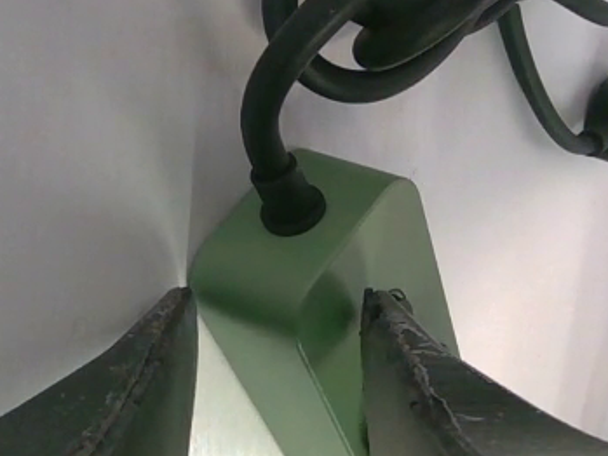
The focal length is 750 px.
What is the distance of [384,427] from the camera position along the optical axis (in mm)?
113

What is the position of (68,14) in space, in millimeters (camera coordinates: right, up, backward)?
(-37, 33, -115)

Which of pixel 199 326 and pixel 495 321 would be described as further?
pixel 495 321

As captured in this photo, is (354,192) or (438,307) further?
(438,307)

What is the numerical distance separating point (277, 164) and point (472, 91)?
114mm

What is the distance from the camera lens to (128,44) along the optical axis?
12.5 centimetres

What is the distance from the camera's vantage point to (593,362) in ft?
1.421

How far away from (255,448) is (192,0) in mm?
109

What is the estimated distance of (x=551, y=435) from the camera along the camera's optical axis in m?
0.077

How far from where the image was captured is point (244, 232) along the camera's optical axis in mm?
150

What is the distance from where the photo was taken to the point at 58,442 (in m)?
0.075

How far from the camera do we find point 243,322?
0.145 m

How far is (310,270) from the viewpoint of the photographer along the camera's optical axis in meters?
0.140

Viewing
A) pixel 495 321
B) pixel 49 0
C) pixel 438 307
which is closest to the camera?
pixel 49 0

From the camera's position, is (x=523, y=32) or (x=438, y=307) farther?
(x=523, y=32)

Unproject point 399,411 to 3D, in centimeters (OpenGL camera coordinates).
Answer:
(1.2, -2.4, -9.9)

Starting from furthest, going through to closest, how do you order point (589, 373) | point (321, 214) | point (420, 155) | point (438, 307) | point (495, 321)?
point (589, 373) → point (495, 321) → point (420, 155) → point (438, 307) → point (321, 214)

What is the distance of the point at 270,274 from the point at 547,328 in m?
0.242

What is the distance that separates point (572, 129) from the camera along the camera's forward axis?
0.305 metres

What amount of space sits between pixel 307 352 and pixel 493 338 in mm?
174

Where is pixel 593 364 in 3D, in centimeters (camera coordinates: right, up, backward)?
(16.6, -7.8, -43.5)

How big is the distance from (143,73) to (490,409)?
0.266ft
